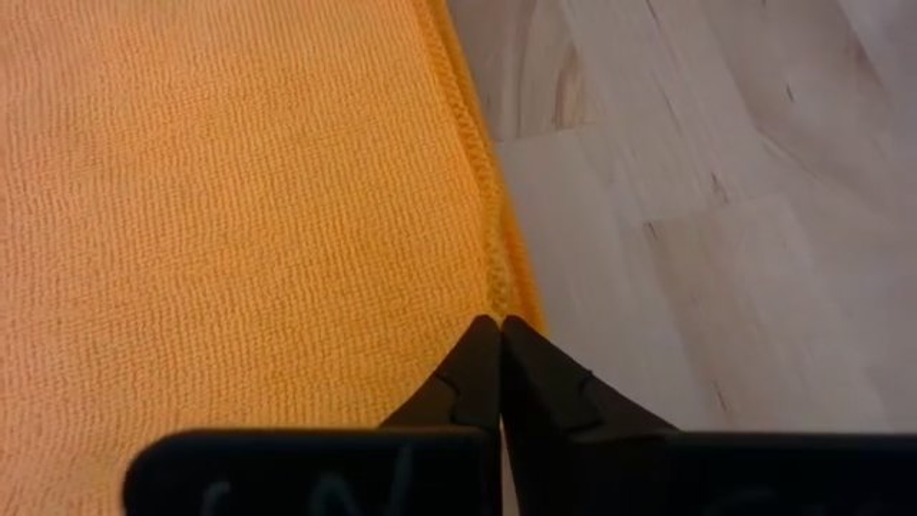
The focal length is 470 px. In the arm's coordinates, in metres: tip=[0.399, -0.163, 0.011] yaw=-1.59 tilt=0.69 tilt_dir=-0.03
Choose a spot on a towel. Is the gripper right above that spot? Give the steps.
Towel: pixel (231, 202)
Spot straight below the gripper: (500, 352)
Gap right in the image ~ -0.075 m
Gap up in the image ~ 0.040 m
Image right, in the arm's axes = (cos(yaw), sin(yaw)) = (cos(-1.59), sin(-1.59)) = (-0.019, -1.000)
Image up, in the arm's axes = (-sin(yaw), cos(yaw)) = (1.000, -0.019)
Move = gap right * image right + gap up * image up = -0.075 * (-0.019, -1.000) + 0.040 * (1.000, -0.019) = (0.041, 0.074) m
New position = tip + move = (0.399, -0.163) + (0.041, 0.074) = (0.440, -0.089) m
Distance to move = sqrt(0.041**2 + 0.074**2) = 0.085 m
Lined up (within 0.02 m)? 0.085 >= 0.02, so no
